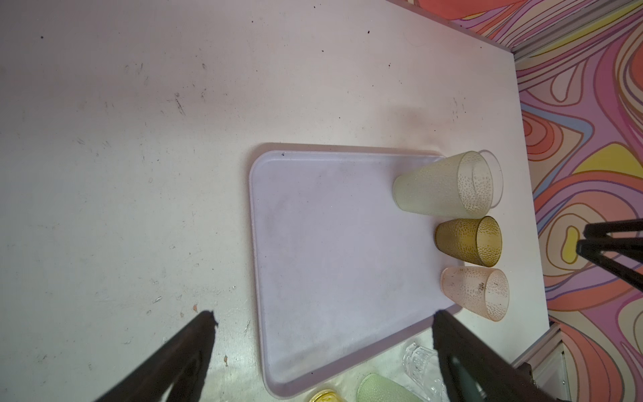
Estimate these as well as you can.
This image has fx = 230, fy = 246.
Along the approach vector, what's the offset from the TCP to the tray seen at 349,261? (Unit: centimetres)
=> 18
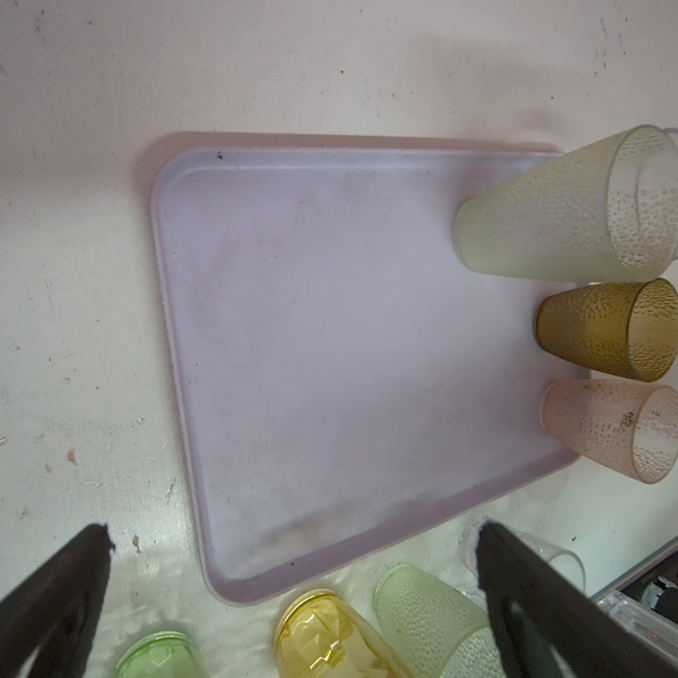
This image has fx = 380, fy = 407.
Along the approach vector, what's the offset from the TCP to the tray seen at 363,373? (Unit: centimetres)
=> 18
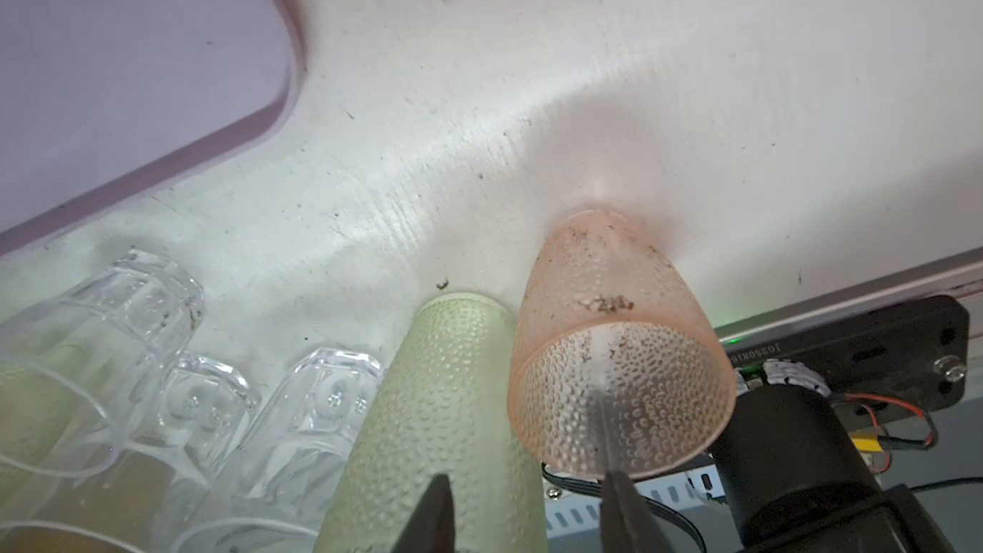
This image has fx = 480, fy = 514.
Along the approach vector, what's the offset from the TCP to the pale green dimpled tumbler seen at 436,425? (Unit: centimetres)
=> 6
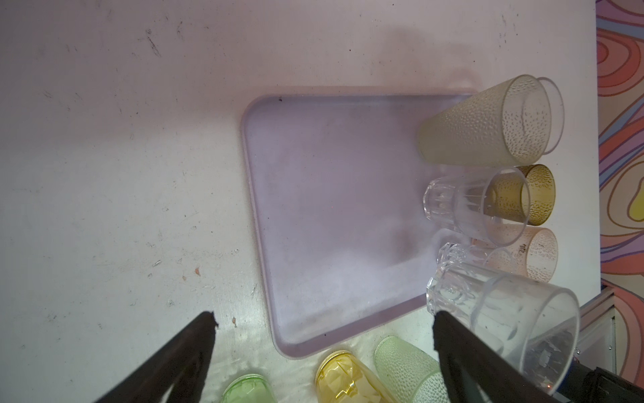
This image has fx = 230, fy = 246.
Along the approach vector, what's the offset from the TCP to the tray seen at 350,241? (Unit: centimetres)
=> 16
